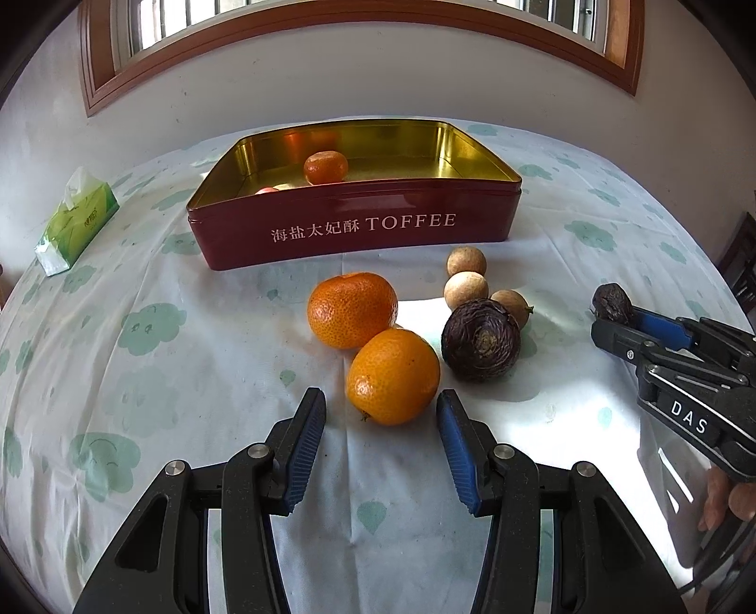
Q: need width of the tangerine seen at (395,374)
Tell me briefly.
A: Close to 3.4 cm.
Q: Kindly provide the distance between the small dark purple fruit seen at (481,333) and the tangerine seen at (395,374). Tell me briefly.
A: 4.7 cm or so.
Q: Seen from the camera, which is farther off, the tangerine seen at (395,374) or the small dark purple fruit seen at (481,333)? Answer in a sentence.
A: I'd go with the small dark purple fruit.
